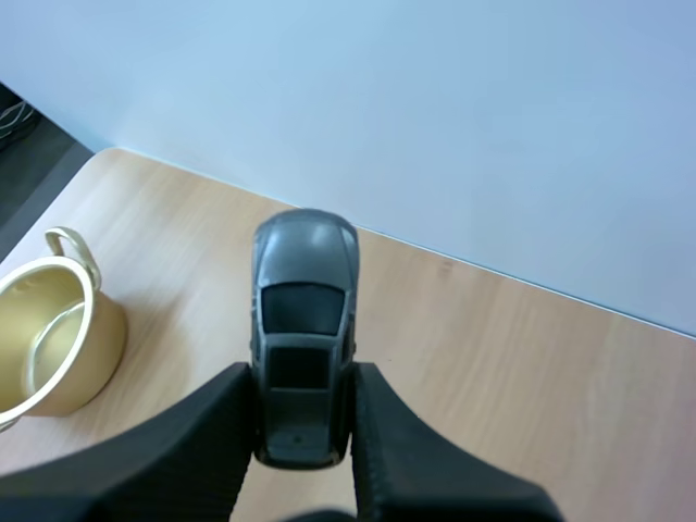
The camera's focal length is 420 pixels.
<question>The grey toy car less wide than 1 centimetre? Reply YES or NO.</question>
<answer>NO</answer>
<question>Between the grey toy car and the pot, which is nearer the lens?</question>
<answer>the grey toy car</answer>
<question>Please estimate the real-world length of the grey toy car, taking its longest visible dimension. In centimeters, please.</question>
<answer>roughly 6.6 centimetres</answer>
